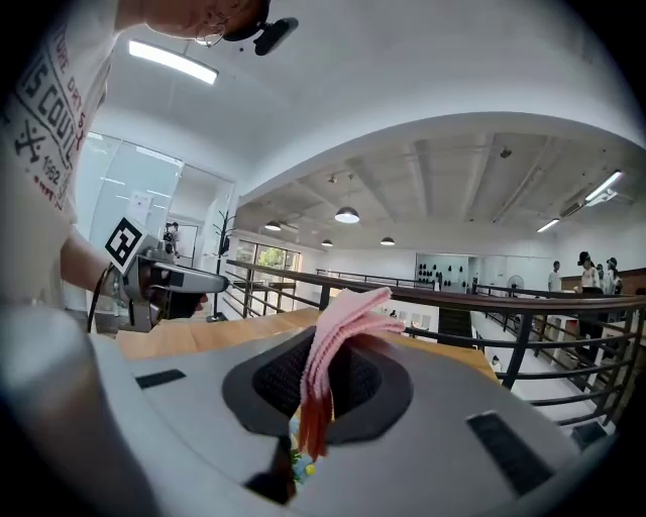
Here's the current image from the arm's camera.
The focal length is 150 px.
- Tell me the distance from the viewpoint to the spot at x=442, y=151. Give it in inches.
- 86.7 in
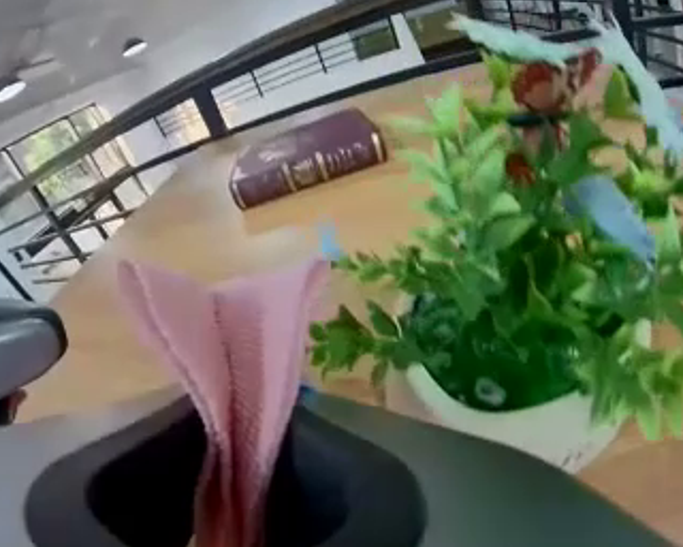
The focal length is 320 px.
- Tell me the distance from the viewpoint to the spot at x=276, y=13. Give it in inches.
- 175.7 in
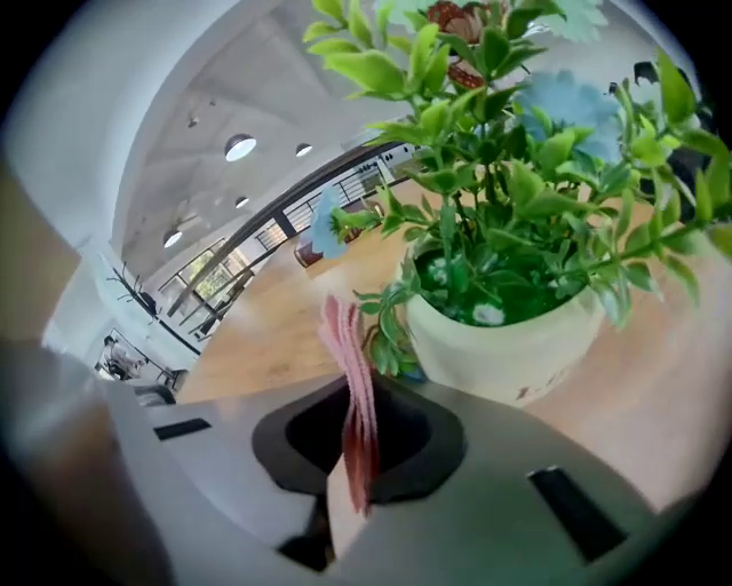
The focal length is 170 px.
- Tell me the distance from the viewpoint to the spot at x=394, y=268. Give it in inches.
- 9.2 in
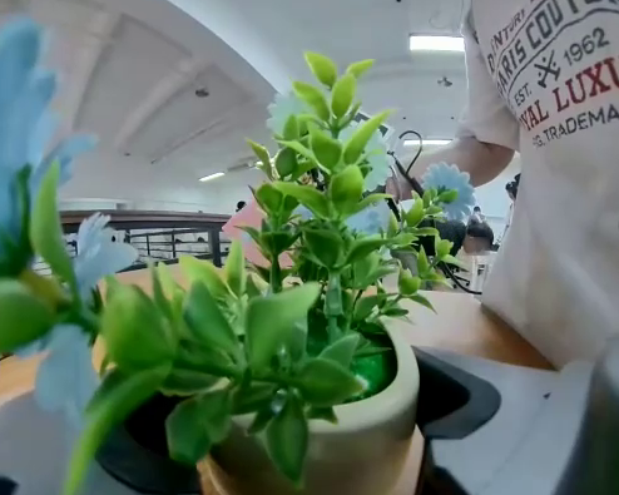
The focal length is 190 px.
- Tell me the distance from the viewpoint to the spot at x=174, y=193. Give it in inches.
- 189.1 in
